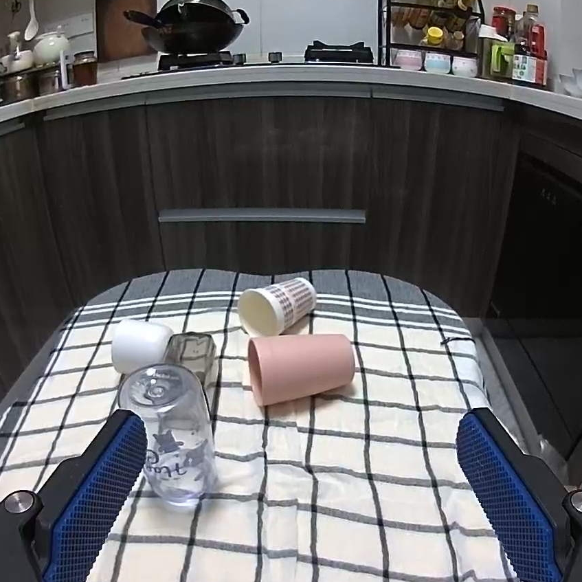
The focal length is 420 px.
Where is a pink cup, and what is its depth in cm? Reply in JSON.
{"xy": [293, 366], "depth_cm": 43.1}
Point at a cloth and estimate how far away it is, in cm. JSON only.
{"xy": [342, 577], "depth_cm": 28.3}
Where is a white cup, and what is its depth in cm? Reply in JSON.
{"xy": [140, 345], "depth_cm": 45.7}
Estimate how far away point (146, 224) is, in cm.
117.7
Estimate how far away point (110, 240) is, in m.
1.208
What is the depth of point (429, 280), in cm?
122.6
